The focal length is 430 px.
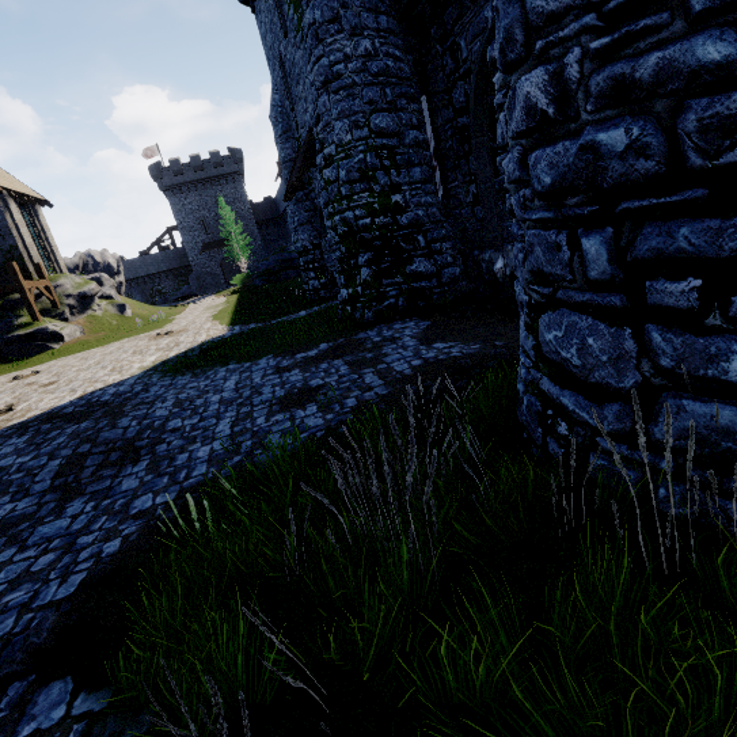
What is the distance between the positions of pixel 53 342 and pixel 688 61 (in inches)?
1105

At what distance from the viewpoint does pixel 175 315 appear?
29.9 metres

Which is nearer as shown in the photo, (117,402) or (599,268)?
(599,268)

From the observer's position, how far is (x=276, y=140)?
68.6ft

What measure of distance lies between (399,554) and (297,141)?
19.7m

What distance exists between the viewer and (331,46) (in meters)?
11.8

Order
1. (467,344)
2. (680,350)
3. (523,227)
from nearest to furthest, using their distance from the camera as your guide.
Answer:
(680,350) < (523,227) < (467,344)

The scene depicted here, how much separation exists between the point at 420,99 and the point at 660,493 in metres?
13.6

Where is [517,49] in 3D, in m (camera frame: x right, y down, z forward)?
(1.19, -2.54, 3.39)

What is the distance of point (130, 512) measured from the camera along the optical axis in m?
5.54

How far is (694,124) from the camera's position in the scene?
2552 millimetres

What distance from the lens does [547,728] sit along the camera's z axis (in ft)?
7.03

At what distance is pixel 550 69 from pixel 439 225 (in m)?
10.5

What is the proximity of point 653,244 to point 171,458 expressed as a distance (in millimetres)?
6795

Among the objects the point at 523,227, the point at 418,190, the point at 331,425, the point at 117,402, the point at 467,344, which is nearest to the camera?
the point at 523,227

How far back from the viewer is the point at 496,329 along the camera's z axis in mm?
10178

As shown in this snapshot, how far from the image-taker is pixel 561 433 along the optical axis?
4.07 meters

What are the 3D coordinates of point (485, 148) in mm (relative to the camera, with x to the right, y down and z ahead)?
(3159, -5954, 11601)

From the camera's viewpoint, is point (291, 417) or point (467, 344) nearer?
point (291, 417)

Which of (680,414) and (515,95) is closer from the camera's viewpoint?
(680,414)

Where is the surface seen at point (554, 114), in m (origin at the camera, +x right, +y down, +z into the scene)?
(1.41, -1.93, 3.25)

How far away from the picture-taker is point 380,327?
1226 cm

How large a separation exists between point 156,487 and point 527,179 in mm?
5863
